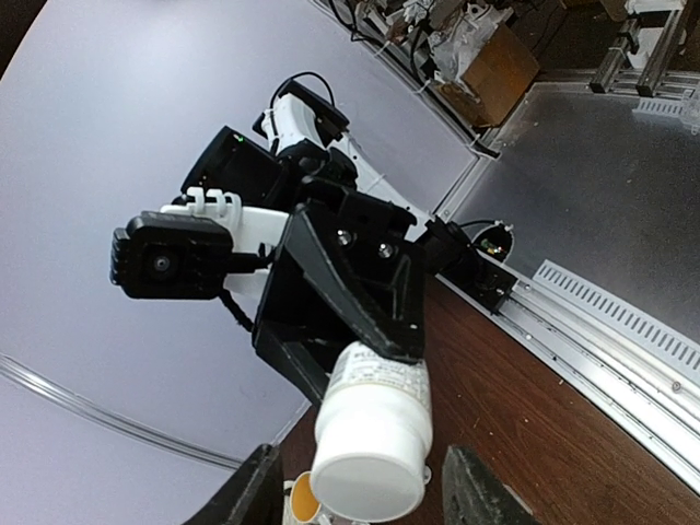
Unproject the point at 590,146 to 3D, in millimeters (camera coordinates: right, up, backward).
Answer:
(410, 227, -543)

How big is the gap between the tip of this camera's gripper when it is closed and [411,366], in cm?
3.4

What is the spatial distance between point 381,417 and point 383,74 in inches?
28.18

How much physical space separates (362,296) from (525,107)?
815mm

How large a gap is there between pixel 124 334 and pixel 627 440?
89.7cm

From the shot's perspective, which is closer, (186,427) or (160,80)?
(160,80)

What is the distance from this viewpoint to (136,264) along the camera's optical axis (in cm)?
13.4

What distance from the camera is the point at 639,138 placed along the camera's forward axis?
1.510 ft

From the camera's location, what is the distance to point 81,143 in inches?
20.50

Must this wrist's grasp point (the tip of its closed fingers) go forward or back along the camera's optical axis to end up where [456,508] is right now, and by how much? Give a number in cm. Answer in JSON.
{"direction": "back", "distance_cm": 2.6}

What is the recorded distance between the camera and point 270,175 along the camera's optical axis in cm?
23.1

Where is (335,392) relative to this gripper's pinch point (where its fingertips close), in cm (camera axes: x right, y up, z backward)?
(-0.8, 1.9, -0.9)

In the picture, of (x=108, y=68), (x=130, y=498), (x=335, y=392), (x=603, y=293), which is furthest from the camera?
(x=130, y=498)

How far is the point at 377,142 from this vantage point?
0.711 m

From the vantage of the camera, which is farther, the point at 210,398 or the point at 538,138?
the point at 210,398

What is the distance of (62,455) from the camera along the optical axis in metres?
0.549

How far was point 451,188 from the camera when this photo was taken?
80.2cm

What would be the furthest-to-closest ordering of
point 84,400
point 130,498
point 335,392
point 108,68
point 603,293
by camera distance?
point 84,400 → point 130,498 → point 108,68 → point 603,293 → point 335,392

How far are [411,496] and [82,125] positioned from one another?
29.63 inches

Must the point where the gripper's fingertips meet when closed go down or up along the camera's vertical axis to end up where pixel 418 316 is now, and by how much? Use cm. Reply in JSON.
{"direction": "up", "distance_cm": 3.7}

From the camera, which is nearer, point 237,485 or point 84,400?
point 237,485

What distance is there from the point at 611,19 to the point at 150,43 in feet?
8.613

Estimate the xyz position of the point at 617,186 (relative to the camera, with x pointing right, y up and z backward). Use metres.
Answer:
(0.401, 0.136, -0.468)

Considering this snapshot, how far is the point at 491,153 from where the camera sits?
0.749 meters

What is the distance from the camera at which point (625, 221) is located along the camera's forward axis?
0.437 m

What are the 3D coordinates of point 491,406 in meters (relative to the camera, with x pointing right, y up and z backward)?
(0.188, -0.189, -0.481)

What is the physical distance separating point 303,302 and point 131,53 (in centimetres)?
64.1
